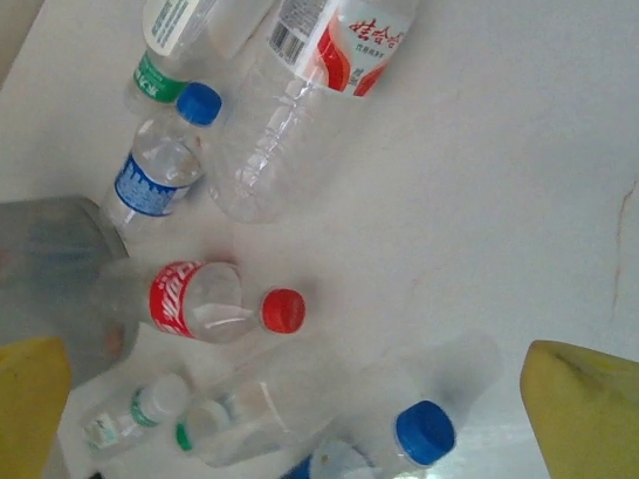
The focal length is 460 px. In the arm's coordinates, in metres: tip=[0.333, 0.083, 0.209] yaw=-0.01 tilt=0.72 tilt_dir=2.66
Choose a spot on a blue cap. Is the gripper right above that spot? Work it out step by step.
Blue cap: pixel (425, 432)
Going straight down, the gripper lands at: (519, 215)
Error right in the image ≈ -0.029 m
Error up in the image ≈ -0.120 m
Image right, in the arm's axes = (cos(yaw), sin(yaw)) = (cos(-0.01), sin(-0.01)) = (1.000, -0.010)
Image up, in the arm's axes = (-sin(yaw), cos(yaw)) = (0.010, 1.000)
Move = error right × image right + error up × image up = -0.029 × (1.000, -0.010) + (-0.120) × (0.010, 1.000) = (-0.030, -0.120) m
Goal = tip + move = (0.333, 0.083) + (-0.030, -0.120) = (0.303, -0.037) m
Distance to move = √((-0.030)² + (-0.120)²) = 0.124 m
Lined up (within 0.02 m)? 0.124 ≥ 0.02, so no
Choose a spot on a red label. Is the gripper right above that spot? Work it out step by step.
Red label: pixel (170, 285)
Going straight down, the gripper lands at: (519, 215)
Error right in the image ≈ -0.234 m
Error up in the image ≈ -0.078 m
Image right, in the arm's axes = (cos(yaw), sin(yaw)) = (cos(-0.01), sin(-0.01)) = (1.000, -0.010)
Image up, in the arm's axes = (-sin(yaw), cos(yaw)) = (0.010, 1.000)
Move = error right × image right + error up × image up = -0.234 × (1.000, -0.010) + (-0.078) × (0.010, 1.000) = (-0.235, -0.076) m
Goal = tip + move = (0.333, 0.083) + (-0.235, -0.076) = (0.098, 0.007) m
Distance to move = √((-0.235)² + (-0.076)²) = 0.247 m
Lined up (within 0.02 m)? 0.247 ≥ 0.02, so no
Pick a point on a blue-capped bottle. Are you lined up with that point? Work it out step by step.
Blue-capped bottle: pixel (163, 168)
Going straight down, the gripper lands at: (519, 215)
Error right in the image ≈ -0.242 m
Error up in the image ≈ 0.014 m
Image right, in the arm's axes = (cos(yaw), sin(yaw)) = (cos(-0.01), sin(-0.01)) = (1.000, -0.010)
Image up, in the arm's axes = (-sin(yaw), cos(yaw)) = (0.010, 1.000)
Move = error right × image right + error up × image up = -0.242 × (1.000, -0.010) + 0.014 × (0.010, 1.000) = (-0.242, 0.016) m
Goal = tip + move = (0.333, 0.083) + (-0.242, 0.016) = (0.091, 0.099) m
Distance to move = √((-0.242)² + 0.016²) = 0.243 m
Lined up (within 0.02 m)? 0.243 ≥ 0.02, so no
